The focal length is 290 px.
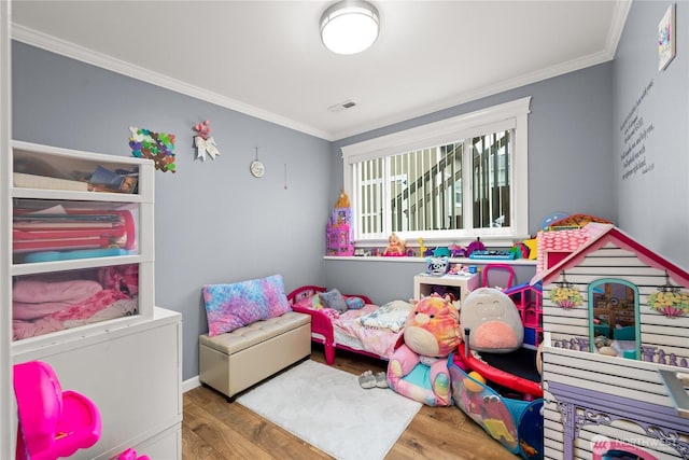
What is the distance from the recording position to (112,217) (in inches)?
49.5

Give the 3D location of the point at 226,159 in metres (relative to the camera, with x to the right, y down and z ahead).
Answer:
(-1.16, -0.69, 2.85)

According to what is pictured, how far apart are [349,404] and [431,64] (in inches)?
108

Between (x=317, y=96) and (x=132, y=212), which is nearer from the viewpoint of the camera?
(x=132, y=212)

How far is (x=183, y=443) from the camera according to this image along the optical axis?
6.01ft

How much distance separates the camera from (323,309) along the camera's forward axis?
123 inches

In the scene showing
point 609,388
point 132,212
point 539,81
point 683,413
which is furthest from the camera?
point 539,81

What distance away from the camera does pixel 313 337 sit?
3.07 m

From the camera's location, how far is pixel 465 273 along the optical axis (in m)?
2.74

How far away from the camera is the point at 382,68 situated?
238 cm

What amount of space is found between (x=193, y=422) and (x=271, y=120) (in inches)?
113

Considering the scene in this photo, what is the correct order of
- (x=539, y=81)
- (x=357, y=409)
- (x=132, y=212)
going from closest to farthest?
1. (x=132, y=212)
2. (x=357, y=409)
3. (x=539, y=81)

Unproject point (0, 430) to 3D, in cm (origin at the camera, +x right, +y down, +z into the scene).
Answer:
(-40, 23, 33)

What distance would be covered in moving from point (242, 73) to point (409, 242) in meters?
2.41

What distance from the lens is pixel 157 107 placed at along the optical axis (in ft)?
7.89

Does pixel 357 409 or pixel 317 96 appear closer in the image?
pixel 357 409

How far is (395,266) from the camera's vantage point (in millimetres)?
3346

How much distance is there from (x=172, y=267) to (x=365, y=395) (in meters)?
1.91

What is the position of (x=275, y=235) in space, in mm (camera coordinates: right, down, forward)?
(-796, 62, 3307)

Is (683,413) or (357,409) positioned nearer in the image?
(683,413)

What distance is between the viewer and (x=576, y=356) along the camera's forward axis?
3.32ft

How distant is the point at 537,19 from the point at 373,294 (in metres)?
2.86

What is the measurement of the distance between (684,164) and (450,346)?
5.58 feet
